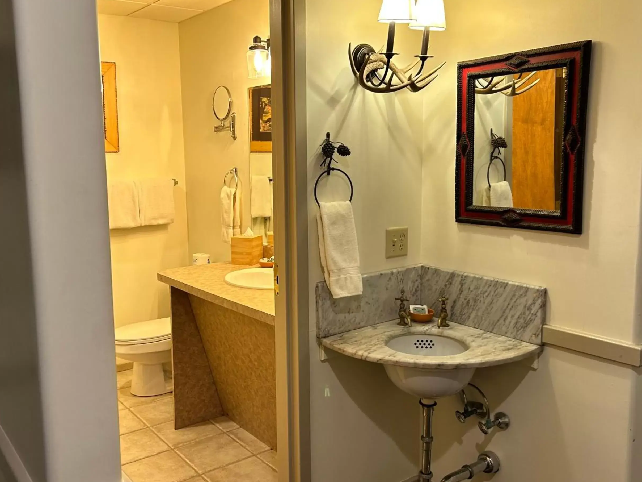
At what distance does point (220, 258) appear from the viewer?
12.7 feet

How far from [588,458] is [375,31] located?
1671mm

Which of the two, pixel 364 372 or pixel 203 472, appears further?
pixel 203 472

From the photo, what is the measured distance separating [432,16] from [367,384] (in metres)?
1.40

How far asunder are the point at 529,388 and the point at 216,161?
2.43m

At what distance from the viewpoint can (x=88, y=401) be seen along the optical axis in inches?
41.4

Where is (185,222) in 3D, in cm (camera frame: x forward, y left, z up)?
(427, 98, 13)

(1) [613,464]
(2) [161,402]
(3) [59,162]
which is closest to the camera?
(3) [59,162]

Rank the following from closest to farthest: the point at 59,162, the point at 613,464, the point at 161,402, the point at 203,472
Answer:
the point at 59,162 < the point at 613,464 < the point at 203,472 < the point at 161,402

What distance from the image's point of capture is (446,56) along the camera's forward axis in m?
2.34

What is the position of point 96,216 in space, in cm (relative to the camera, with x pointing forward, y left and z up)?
(103, 39, 4)

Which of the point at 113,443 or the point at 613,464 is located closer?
the point at 113,443

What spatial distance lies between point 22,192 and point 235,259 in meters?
2.53

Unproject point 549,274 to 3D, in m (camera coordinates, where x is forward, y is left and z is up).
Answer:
(2.09, -0.79, -0.12)

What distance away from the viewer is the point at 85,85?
0.99m

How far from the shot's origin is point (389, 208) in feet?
7.84

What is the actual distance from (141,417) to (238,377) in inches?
27.2

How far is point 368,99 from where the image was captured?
225 centimetres

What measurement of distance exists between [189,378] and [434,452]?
56.0 inches

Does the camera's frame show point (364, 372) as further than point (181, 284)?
No

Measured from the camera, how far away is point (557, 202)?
2019 millimetres

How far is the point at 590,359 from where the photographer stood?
200 cm

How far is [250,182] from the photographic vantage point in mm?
3564
